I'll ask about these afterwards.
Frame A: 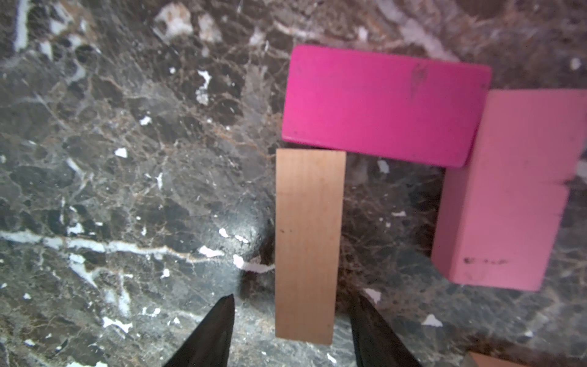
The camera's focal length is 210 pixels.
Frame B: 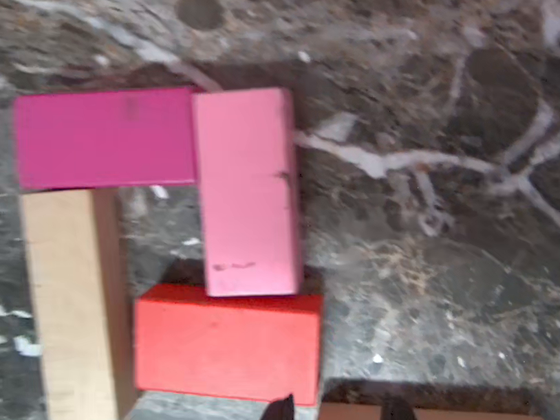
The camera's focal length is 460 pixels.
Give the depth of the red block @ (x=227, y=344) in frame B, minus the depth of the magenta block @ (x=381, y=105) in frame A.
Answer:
3.3 inches
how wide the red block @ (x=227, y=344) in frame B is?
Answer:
about 1.2 inches
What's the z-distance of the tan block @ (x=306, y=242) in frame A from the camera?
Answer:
about 3.1 inches
